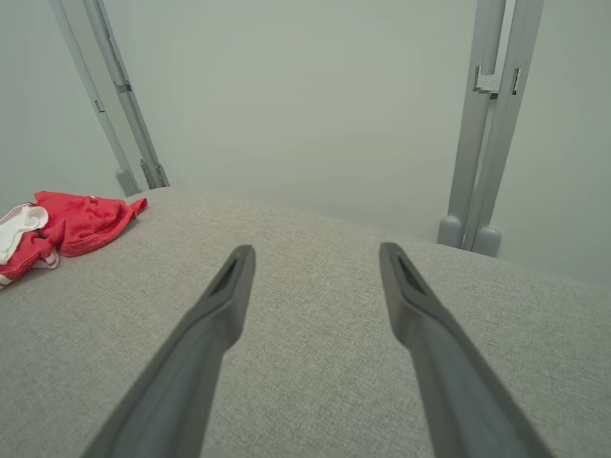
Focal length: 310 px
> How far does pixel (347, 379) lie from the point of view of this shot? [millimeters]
207 millimeters
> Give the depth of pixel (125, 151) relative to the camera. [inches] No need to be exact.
41 inches
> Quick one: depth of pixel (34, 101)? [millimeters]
810 millimeters
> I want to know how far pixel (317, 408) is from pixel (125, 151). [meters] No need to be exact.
1.10 meters
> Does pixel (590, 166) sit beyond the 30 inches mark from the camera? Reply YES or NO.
NO
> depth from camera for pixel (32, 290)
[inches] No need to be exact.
13 inches
